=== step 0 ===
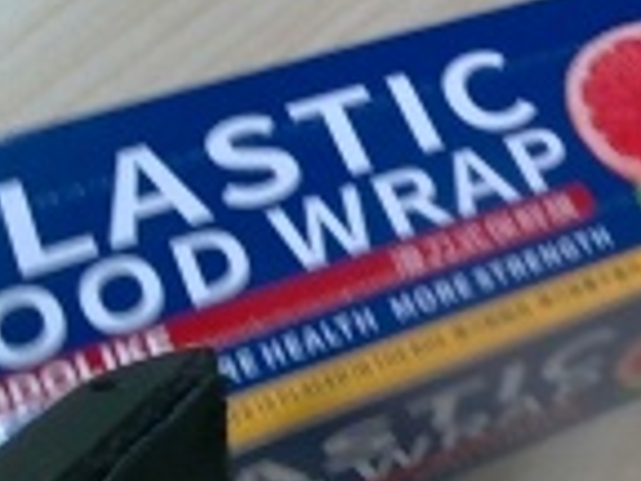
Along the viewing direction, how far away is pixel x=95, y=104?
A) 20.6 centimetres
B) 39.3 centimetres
A
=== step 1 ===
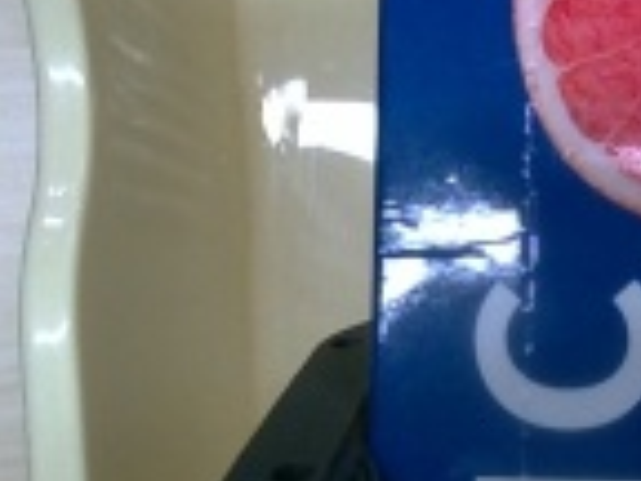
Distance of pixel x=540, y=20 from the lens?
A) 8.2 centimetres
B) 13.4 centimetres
A
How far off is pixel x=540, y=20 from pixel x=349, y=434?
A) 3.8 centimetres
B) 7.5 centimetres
A
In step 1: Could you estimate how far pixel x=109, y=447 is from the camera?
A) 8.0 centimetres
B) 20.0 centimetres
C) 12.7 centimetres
B
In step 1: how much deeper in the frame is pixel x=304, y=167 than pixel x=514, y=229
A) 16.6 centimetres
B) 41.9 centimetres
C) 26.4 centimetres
C
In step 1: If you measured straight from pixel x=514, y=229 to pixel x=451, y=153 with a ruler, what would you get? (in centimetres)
0.8 centimetres
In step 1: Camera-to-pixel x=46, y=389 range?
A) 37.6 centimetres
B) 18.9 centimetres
B
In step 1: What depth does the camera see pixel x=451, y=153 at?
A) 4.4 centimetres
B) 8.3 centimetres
B
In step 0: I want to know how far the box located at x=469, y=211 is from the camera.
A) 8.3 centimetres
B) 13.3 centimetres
B
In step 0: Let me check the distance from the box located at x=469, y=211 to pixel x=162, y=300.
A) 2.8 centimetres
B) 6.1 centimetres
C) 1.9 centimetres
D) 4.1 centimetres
D
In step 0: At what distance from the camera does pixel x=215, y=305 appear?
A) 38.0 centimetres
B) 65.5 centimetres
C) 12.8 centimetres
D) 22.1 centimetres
C
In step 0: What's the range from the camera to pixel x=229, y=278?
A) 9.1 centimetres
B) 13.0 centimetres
B
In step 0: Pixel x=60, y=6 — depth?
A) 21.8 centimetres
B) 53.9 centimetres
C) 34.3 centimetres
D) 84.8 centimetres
A
